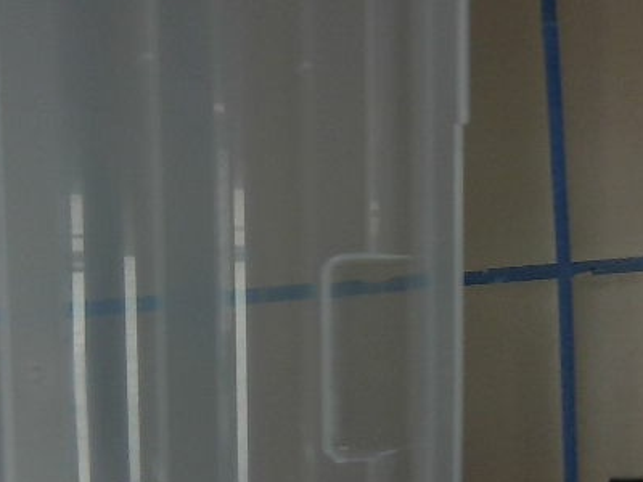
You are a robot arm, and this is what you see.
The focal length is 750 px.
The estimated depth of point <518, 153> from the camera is 48.4 centimetres.
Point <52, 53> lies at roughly 45.4 centimetres from the camera.
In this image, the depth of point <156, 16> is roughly 45.7 centimetres.
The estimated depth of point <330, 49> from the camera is 46.8 centimetres.
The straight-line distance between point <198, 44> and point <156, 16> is 3.0 centimetres.
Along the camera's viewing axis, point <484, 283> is 49.1 centimetres out.
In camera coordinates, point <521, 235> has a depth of 49.0 centimetres.
